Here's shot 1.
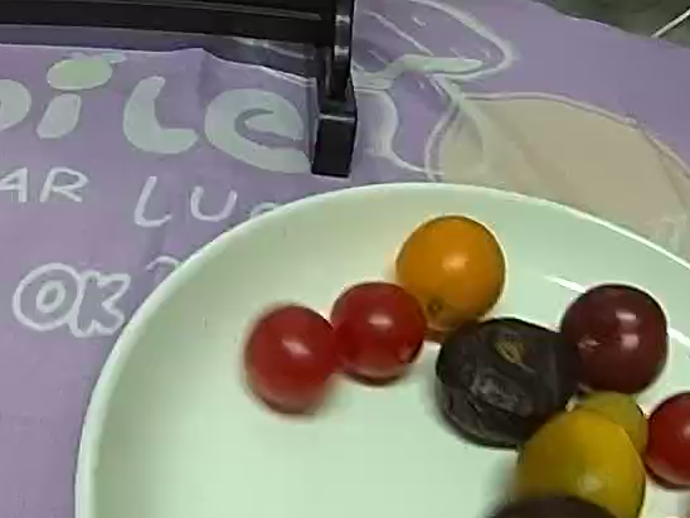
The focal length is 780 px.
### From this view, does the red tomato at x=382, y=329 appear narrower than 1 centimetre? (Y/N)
N

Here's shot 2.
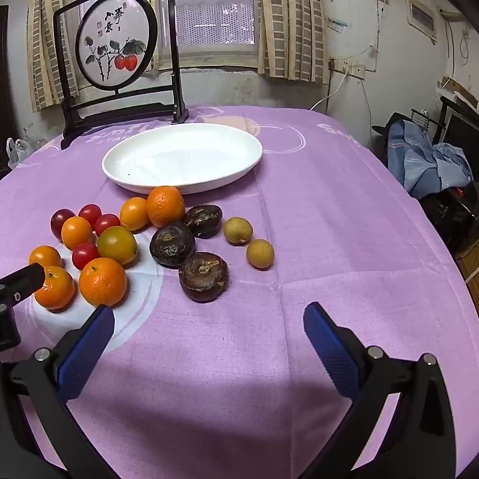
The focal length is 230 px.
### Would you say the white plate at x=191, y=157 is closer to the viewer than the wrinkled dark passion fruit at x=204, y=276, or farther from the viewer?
Farther

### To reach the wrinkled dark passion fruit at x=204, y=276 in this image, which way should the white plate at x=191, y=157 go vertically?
Down

